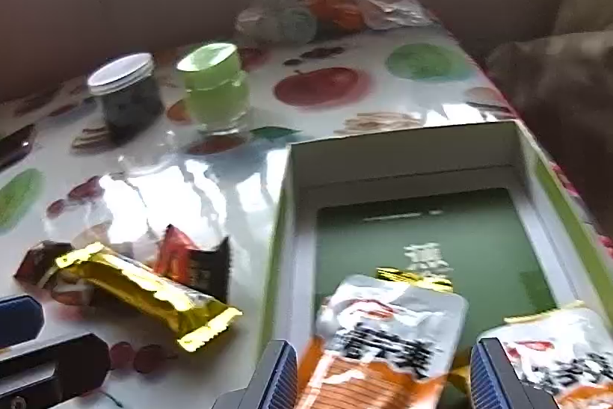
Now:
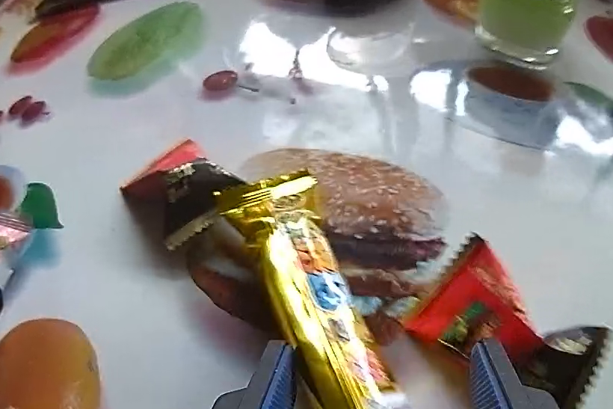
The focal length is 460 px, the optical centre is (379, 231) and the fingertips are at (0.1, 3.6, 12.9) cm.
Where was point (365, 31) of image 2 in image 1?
[136, 150]
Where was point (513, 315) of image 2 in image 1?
[186, 247]
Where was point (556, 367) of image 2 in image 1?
[205, 262]
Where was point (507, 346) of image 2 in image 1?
[185, 262]
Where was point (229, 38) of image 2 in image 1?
[59, 182]
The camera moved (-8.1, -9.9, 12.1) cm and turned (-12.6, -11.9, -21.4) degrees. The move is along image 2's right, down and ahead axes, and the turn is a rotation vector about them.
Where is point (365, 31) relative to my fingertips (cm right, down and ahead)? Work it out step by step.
In image 1: (136, 150)
Lens distortion: too large to triangulate
Depth ~ 24.7 cm
Right of the camera ~ -0.8 cm
Down from the camera ~ -11.5 cm
From the fingertips = (right, down, depth) - fingertips = (-0.8, -11.5, 24.7) - (0.1, 3.6, 12.9) = (-0.9, -15.1, 11.8) cm
Between the fingers? no
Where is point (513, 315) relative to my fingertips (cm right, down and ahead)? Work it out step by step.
In image 1: (186, 247)
Lens distortion: large, but it has little effect on this depth
With the camera's turn undone = (186, 247) rotated by (12.6, 11.9, 21.4) degrees = (310, 96)
Shift in y = 96 - 315 = -219 px
Pixels from centre = 96 - 231 = -135 px
Depth = (focal length * move down - pixels from centre * move ahead) / shift = (460 * (-9.9) - (-135) * 12.1) / (-219) = (-4554 - (-1633.5)) / (-219) = -2920.5 / (-219) = 13.3 cm
Right of the camera = (x - centre x) * depth / focal length = (513 - 379) * 13.3 / 460 = 3.9 cm
Down from the camera = (y - centre y) * depth / focal length = (315 - 231) * 13.3 / 460 = 2.4 cm
From the fingertips = (right, down, depth) - fingertips = (3.9, 2.4, 13.3) - (0.1, 3.6, 12.9) = (3.8, -1.2, 0.4) cm
Between the fingers? maybe
